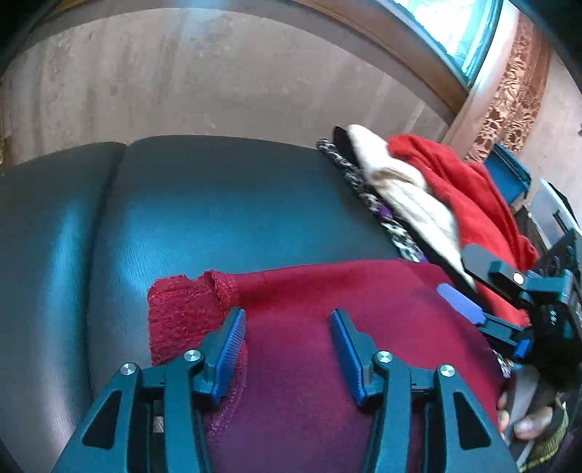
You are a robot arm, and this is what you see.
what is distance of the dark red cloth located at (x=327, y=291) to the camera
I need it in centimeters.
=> 15.2 centimeters.
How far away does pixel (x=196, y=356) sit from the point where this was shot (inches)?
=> 3.1 inches.
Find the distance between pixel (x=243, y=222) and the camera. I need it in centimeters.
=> 21.5 centimeters.
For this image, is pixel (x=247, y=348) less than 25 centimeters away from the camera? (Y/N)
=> Y.
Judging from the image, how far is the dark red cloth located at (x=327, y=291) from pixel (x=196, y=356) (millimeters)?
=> 98 millimeters.
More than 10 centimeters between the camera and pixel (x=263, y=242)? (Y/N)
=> Y.
